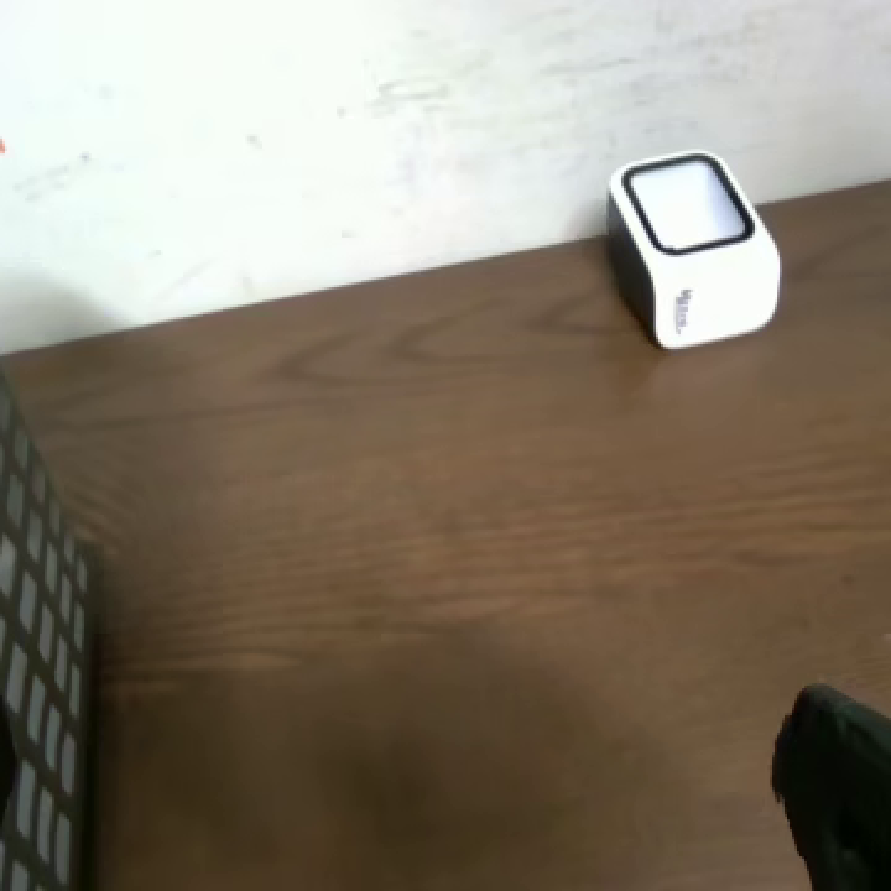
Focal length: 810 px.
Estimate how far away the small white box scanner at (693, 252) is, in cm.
58.2
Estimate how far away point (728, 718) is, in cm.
37.1
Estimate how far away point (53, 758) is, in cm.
32.5
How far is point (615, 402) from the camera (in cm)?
53.1
